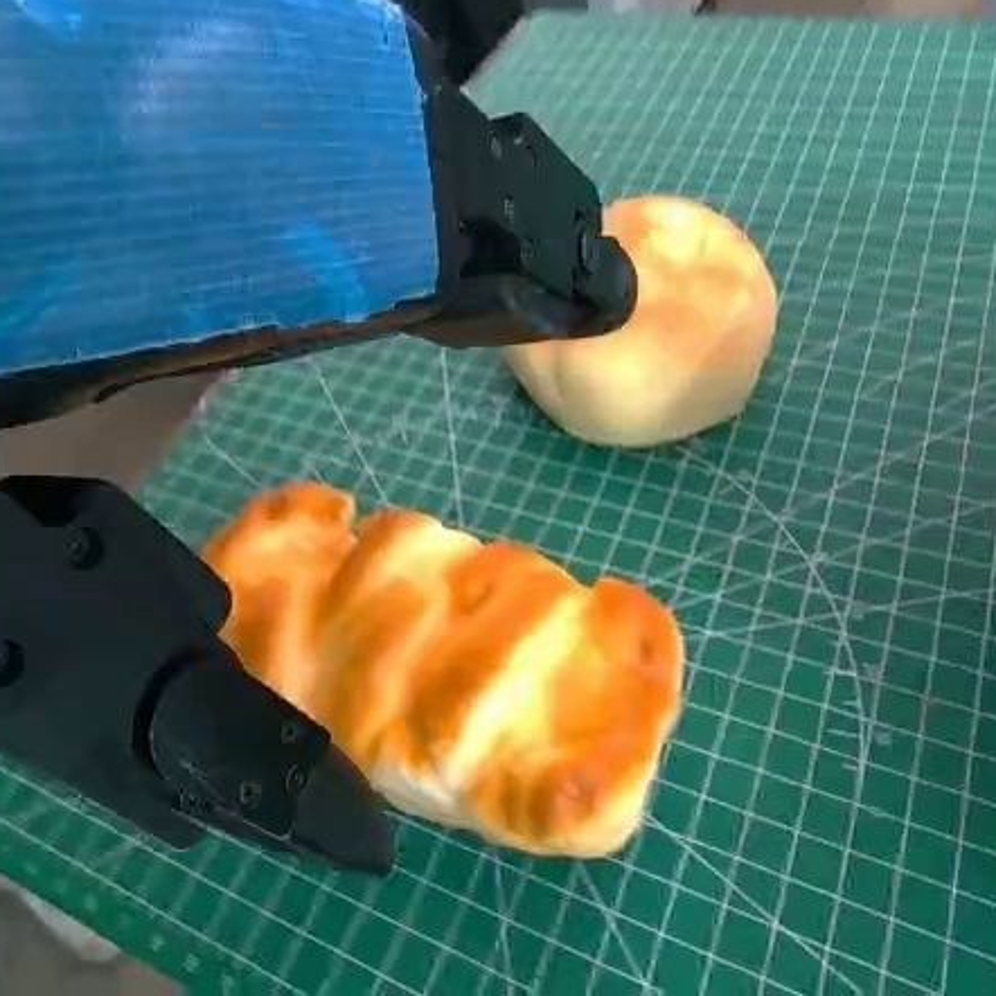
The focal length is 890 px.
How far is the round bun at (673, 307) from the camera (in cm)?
24.3
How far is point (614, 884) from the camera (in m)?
0.18
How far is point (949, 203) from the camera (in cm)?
29.7
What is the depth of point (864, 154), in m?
0.32
